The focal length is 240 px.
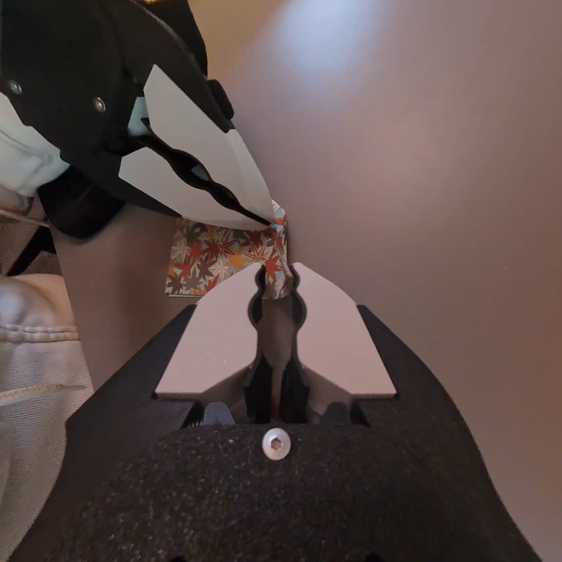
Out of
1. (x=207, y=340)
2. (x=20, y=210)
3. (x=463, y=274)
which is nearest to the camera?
(x=207, y=340)

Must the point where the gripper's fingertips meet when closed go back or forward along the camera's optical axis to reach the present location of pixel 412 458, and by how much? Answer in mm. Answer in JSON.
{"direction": "back", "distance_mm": 96}

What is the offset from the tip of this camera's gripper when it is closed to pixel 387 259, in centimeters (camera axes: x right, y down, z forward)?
(6.3, -0.4, -1.0)

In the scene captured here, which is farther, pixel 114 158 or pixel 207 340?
pixel 114 158

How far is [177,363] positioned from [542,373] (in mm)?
152

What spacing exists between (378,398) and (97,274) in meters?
0.255

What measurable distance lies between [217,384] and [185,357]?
15 mm

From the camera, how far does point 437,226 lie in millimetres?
128

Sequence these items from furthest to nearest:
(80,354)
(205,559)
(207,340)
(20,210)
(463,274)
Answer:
(20,210), (80,354), (463,274), (207,340), (205,559)

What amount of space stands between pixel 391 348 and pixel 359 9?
0.230 metres

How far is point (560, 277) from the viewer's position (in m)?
0.107

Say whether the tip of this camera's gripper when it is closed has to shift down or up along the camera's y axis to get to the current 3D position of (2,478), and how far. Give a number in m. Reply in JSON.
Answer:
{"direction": "down", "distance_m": 0.120}

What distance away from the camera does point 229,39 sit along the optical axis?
205 millimetres

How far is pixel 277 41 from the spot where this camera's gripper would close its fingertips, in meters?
0.186

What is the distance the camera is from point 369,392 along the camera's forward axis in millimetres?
64

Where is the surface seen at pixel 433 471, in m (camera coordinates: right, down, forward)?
(0.030, 0.038, 0.047)

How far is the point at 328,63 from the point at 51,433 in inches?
13.32

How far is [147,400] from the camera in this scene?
0.201 feet

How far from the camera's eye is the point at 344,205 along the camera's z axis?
0.486 ft

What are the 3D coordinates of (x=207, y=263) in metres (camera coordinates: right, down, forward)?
(-0.056, -0.013, 0.178)

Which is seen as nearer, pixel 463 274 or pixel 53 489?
pixel 53 489

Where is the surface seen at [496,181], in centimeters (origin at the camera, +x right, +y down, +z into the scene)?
(11.1, -5.1, 12.1)

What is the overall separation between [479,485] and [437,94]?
0.183 m

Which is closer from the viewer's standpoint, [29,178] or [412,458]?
[412,458]

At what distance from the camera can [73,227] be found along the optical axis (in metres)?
0.221

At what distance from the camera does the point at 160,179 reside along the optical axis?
138 mm

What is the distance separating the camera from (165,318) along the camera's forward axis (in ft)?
0.603
